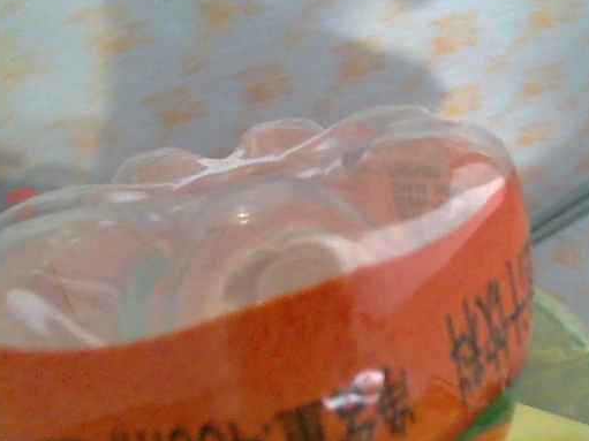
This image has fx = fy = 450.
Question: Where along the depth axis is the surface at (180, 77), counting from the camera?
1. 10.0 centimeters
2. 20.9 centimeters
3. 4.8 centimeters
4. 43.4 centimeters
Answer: 4

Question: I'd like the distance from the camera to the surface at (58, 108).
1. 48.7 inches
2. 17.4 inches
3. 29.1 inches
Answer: 2

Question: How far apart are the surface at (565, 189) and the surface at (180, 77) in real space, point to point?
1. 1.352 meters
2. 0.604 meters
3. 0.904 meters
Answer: 2

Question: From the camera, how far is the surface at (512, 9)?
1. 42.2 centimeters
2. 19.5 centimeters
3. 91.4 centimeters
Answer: 1

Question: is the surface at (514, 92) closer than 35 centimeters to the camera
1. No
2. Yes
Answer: 1

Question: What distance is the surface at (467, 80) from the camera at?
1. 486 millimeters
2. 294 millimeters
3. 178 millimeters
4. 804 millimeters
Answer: 1

